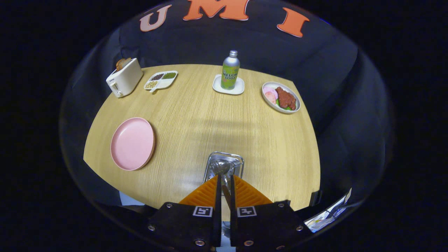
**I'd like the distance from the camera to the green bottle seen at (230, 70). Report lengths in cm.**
35.3

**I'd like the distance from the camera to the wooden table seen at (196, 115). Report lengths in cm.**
38.0

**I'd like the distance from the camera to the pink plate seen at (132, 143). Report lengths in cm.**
29.3

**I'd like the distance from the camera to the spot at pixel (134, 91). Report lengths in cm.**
42.3

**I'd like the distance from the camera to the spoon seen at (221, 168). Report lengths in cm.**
28.8

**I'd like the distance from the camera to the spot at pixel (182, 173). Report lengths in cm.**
28.2

